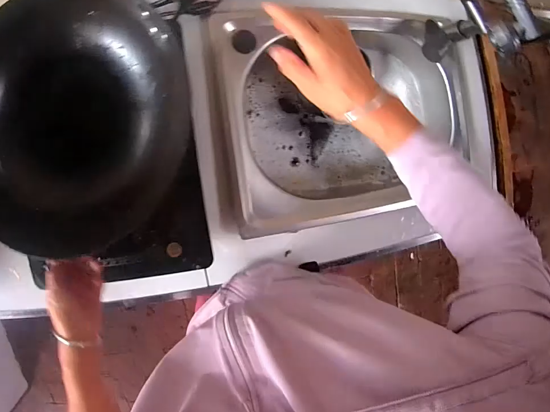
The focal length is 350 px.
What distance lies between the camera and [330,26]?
0.300 metres

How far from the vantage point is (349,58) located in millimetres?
292

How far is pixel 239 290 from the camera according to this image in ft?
1.777

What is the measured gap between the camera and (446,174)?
0.284 metres

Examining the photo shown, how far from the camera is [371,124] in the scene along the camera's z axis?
0.300 m

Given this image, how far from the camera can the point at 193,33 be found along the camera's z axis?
0.465m

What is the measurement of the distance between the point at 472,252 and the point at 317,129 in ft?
1.384

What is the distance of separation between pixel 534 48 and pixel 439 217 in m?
0.728

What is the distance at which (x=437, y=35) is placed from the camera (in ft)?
1.587

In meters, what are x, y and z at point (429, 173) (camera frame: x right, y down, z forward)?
(0.138, -0.028, 0.293)

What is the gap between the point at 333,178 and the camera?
66.4 cm

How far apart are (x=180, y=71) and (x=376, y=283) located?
3.883 ft

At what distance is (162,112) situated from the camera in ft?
1.377

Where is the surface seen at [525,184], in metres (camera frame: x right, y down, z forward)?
(0.597, -0.042, 0.681)

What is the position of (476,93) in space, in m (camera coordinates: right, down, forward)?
(0.416, -0.226, 0.609)
